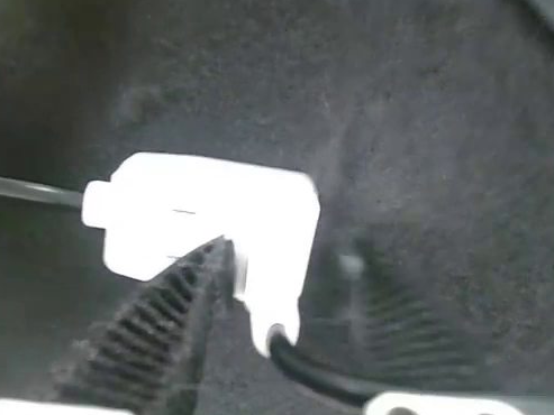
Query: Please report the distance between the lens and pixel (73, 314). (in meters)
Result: 0.150 m
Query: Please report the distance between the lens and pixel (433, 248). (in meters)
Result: 0.139 m
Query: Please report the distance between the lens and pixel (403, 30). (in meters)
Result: 0.114 m
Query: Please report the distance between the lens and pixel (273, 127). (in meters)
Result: 0.125 m
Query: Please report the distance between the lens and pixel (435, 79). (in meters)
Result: 0.119 m
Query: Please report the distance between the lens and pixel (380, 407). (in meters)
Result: 0.078 m
